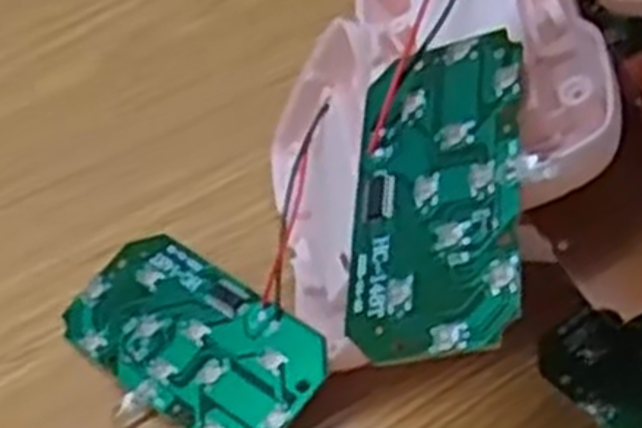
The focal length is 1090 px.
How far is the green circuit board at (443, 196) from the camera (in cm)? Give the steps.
Endpoints: (433, 49), (433, 358)
True size ≈ 6.3 cm
Size in the image = 358 - 49 = 309 px
Depth = focal length × true size / size in the image = 1090 × 6.3 / 309 = 22.2 cm
